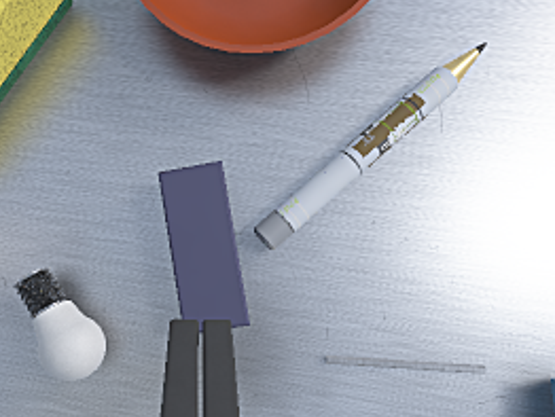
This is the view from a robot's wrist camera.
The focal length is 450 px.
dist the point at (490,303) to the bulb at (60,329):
178 mm.
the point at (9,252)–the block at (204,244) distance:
94 mm.
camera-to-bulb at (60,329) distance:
162 mm.
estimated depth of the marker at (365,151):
196 mm.
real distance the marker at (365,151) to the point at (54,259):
144 mm.
